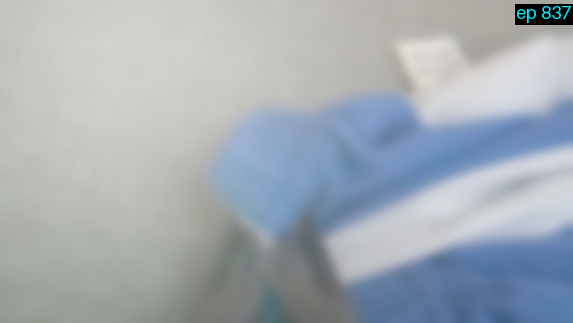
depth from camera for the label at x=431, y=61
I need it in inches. 6.0 inches
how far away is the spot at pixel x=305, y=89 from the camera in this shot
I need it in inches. 4.9 inches
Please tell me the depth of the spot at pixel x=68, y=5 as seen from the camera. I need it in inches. 4.0 inches
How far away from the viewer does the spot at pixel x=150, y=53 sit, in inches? 4.2 inches
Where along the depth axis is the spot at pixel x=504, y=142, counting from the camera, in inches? 5.5 inches
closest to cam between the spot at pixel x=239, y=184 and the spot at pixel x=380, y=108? The spot at pixel x=239, y=184
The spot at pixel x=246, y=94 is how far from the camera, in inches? 4.5 inches
